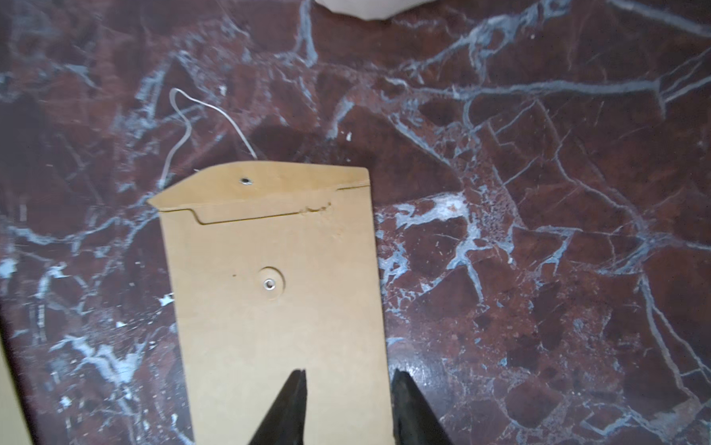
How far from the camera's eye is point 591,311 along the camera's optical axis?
193 mm

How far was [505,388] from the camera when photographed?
0.20m

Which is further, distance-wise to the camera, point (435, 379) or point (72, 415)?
point (72, 415)

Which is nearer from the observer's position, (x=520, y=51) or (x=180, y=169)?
(x=520, y=51)

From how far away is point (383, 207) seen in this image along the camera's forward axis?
0.657 feet

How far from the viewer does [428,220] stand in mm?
198

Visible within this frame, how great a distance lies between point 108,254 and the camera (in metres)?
0.22

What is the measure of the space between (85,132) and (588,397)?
43.5cm

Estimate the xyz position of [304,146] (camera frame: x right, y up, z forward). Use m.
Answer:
(-0.039, 0.053, 0.202)

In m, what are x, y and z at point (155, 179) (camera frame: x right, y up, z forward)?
(-0.163, 0.032, 0.214)

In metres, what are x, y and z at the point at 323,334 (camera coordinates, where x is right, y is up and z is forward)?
(-0.026, -0.082, 0.210)

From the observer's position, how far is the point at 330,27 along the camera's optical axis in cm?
19.5

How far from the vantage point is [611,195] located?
0.614 ft

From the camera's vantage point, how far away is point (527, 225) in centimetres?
19.3

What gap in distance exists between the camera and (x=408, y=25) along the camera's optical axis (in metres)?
0.19

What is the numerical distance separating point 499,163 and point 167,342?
0.30 meters

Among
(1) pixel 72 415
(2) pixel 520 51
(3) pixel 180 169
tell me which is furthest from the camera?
(1) pixel 72 415

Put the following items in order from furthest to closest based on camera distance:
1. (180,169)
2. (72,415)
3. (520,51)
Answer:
(72,415) > (180,169) > (520,51)

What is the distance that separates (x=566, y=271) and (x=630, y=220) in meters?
0.05

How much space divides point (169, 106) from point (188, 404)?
9.17 inches

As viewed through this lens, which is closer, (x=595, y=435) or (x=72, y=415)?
(x=595, y=435)

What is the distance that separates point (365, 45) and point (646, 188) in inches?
8.27

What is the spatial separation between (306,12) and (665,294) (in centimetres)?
31.0
